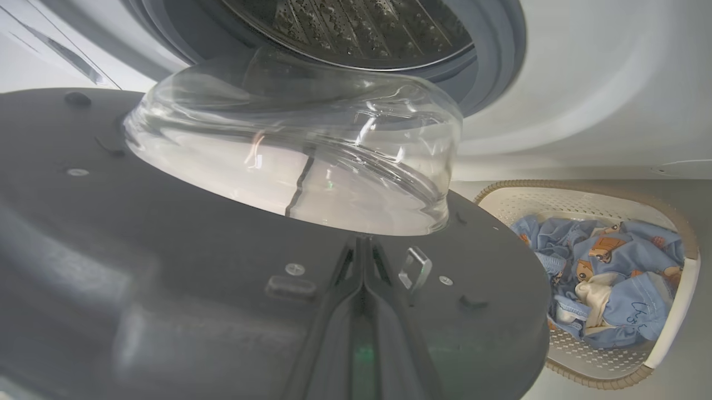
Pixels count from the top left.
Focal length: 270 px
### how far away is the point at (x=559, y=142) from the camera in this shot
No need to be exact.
approx. 32 centimetres

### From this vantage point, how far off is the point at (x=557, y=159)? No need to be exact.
approx. 36 centimetres

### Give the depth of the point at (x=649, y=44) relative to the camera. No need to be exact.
approx. 16 centimetres

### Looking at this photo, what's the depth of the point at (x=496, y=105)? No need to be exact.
approx. 30 centimetres

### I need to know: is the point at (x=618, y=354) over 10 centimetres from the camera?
yes

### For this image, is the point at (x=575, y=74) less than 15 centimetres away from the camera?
no

